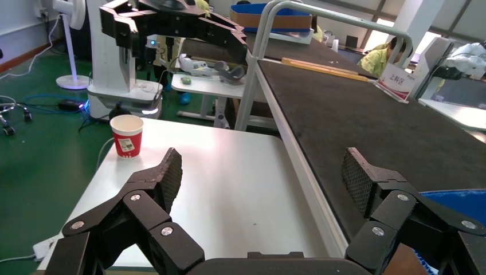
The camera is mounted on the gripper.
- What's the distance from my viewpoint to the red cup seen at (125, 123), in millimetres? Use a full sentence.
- The camera is separated from the red cup seen at (125, 123) by 670 millimetres.
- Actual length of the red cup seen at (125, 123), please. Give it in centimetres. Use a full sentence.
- The estimated length of the red cup seen at (125, 123) is 12 centimetres.
